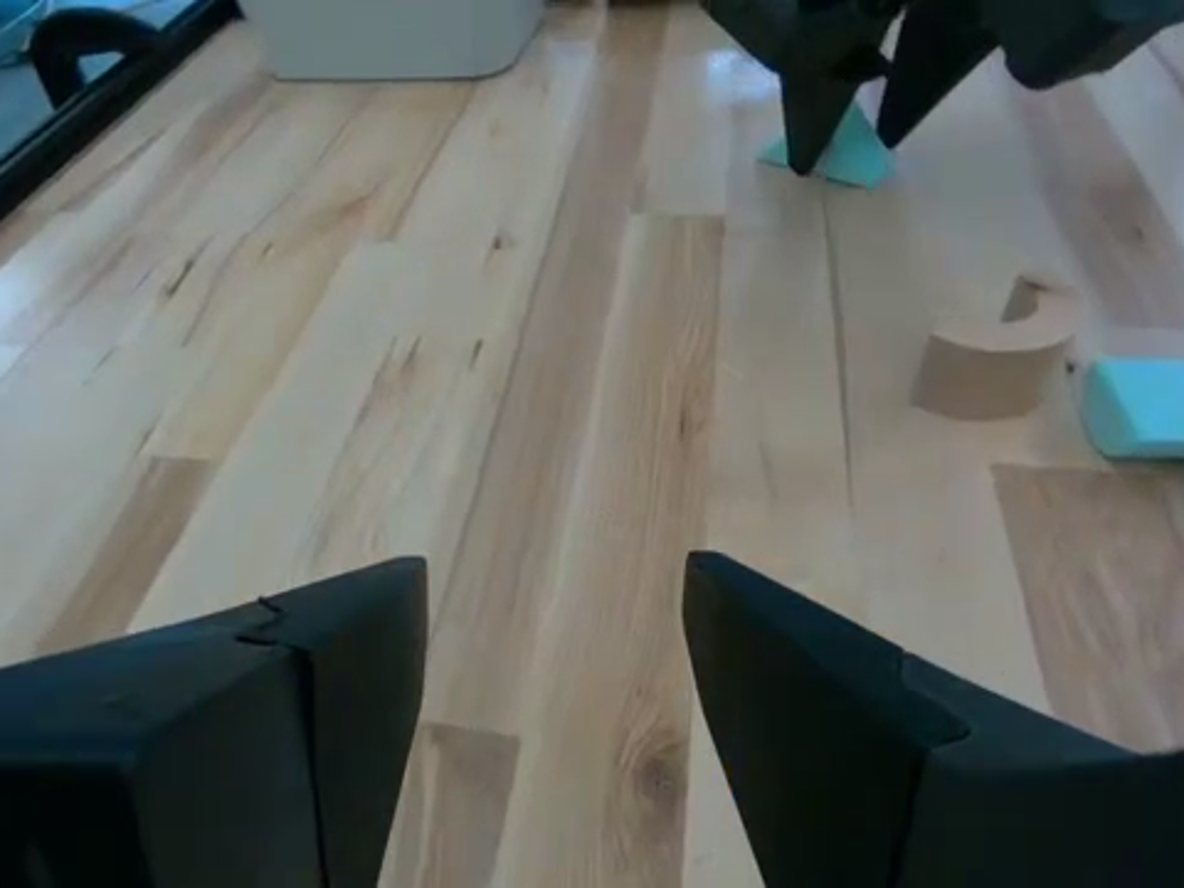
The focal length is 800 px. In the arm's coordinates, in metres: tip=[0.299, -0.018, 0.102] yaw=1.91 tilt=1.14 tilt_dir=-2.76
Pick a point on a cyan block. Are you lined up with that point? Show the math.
Cyan block: at (1158, 418)
Where the gripper would land if it went straight down: (571, 883)
Gap right in the image ≈ 0.189 m
Gap up in the image ≈ 0.115 m
Image right, in the arm's axes = (cos(yaw), sin(yaw)) = (cos(1.91), sin(1.91)) = (-0.333, 0.943)
Image up, in the arm's axes = (-sin(yaw), cos(yaw)) = (-0.943, -0.333)
Move = gap right × image right + gap up × image up = 0.189 × (-0.333, 0.943) + 0.115 × (-0.943, -0.333) = (-0.171, 0.140) m
Target = tip + move = (0.299, -0.018) + (-0.171, 0.140) = (0.128, 0.122) m
Distance to move = √((-0.171)² + 0.140²) = 0.221 m
Lined up (within 0.02 m)? 0.221 ≥ 0.02, so no
